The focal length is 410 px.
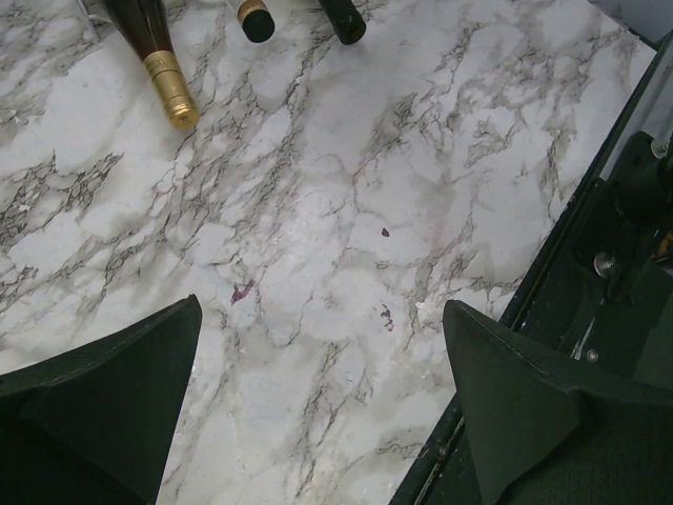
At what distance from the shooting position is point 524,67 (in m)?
0.495

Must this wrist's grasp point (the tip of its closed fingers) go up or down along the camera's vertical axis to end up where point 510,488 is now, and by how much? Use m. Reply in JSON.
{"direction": "down", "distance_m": 0.034}

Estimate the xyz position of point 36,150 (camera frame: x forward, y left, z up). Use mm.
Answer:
(366, 273, 96)

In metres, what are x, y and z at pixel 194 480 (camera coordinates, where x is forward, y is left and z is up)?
(0.320, 0.114, -0.174)

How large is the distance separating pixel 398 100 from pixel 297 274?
0.225 meters

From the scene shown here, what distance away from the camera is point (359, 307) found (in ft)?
1.247

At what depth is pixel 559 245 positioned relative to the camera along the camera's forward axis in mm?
437

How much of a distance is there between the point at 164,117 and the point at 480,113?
33.7cm

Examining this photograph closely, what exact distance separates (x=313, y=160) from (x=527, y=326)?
0.880 feet

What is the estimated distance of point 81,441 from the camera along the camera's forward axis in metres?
0.080

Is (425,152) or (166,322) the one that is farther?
(425,152)

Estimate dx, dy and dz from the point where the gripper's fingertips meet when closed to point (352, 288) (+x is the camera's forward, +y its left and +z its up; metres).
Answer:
(0.235, -0.019, -0.010)

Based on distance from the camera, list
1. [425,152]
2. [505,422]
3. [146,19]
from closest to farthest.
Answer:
[505,422], [146,19], [425,152]

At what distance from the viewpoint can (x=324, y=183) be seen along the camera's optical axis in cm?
40.7

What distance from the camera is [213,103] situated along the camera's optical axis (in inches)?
16.12

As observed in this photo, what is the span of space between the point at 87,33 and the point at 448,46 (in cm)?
38.8

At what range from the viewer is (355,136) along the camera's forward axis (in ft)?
1.403

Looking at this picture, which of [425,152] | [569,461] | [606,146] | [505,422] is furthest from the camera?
[606,146]

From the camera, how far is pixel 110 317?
0.340m

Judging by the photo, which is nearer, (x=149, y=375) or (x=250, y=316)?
(x=149, y=375)

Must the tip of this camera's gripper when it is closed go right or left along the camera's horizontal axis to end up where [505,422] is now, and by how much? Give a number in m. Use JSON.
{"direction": "right", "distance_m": 0.046}

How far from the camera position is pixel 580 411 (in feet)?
0.220

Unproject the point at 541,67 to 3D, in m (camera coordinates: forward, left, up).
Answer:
(0.500, -0.247, 0.233)

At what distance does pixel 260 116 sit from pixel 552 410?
0.398m

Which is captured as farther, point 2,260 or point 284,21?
point 284,21

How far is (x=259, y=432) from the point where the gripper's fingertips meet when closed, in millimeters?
234

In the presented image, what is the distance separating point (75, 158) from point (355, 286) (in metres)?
0.281
